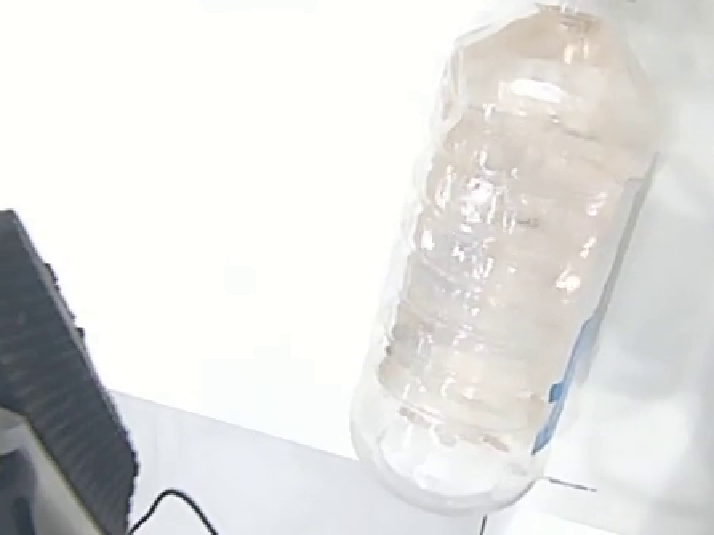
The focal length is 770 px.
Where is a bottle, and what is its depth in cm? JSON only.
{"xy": [546, 122], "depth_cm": 19.5}
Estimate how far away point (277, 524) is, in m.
1.21
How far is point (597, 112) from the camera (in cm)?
19.6
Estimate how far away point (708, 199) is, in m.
0.24
